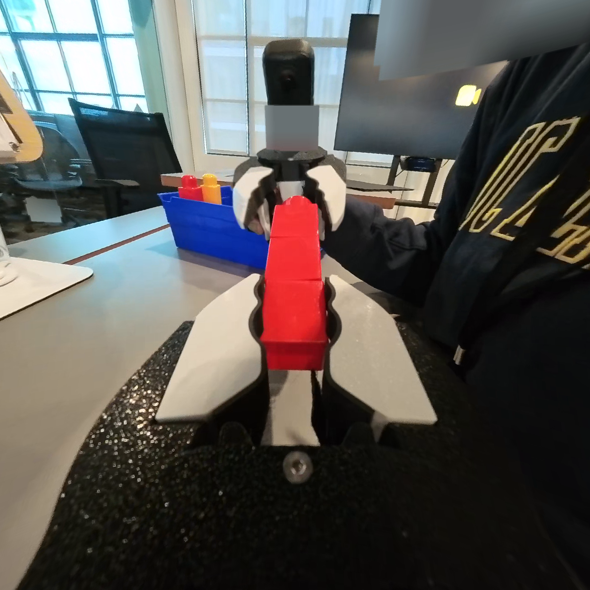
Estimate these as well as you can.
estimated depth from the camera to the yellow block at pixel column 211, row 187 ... 19.5 inches.
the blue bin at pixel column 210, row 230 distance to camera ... 17.5 inches.
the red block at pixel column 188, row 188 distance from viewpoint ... 17.7 inches.
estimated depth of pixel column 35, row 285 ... 13.3 inches.
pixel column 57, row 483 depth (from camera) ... 6.0 inches.
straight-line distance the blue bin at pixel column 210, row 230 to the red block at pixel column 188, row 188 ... 3.4 inches.
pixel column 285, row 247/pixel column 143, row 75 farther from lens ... Pixel column 143, row 75.
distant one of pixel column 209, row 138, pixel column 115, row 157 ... Pixel column 209, row 138.
